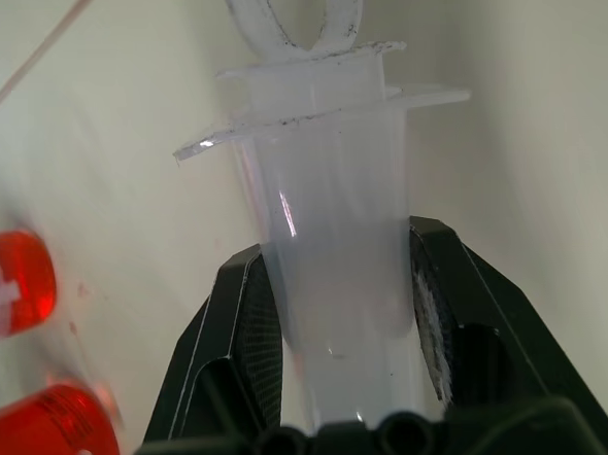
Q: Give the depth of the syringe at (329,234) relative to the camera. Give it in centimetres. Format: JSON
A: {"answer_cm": 8.1}
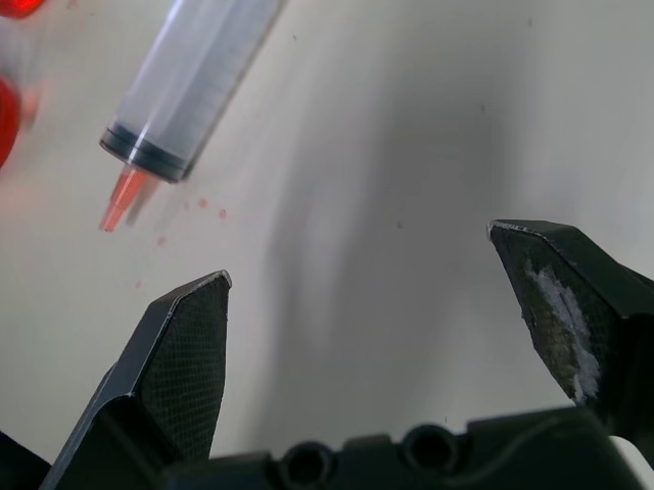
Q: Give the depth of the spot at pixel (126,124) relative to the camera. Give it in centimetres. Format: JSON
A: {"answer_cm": 18.5}
